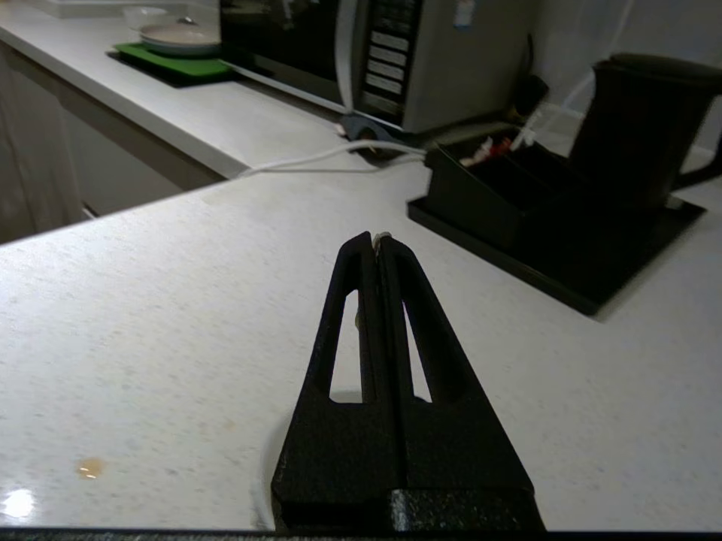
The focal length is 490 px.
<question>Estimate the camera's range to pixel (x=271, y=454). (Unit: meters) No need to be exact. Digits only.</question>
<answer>0.30</answer>
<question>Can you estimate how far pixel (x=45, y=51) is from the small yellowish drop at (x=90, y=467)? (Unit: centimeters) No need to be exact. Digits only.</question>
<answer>112</answer>
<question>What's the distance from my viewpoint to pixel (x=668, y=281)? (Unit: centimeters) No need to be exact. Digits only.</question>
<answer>56</answer>
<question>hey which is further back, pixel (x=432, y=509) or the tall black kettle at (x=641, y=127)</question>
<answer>tall black kettle at (x=641, y=127)</answer>
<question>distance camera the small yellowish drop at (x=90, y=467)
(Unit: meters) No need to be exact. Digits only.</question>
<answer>0.28</answer>
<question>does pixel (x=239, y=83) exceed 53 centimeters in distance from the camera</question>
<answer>yes</answer>
